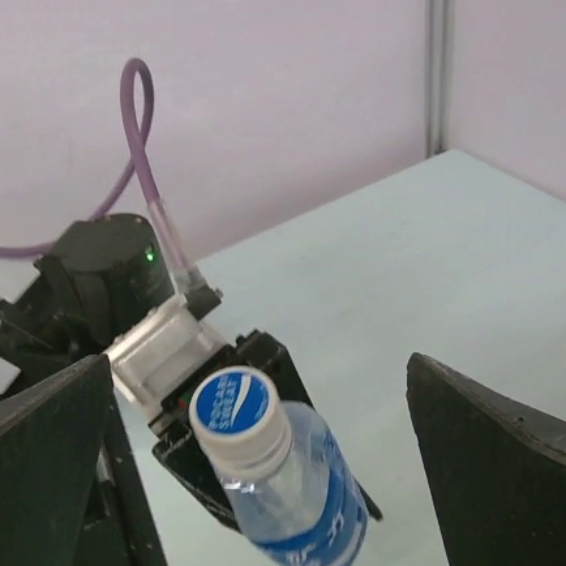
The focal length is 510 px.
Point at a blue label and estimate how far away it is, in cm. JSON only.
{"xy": [231, 404], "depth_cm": 16.4}
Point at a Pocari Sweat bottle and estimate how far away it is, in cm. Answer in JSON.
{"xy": [271, 450], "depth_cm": 16.7}
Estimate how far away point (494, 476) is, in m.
0.093
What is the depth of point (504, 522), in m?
0.090
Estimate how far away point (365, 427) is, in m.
0.548
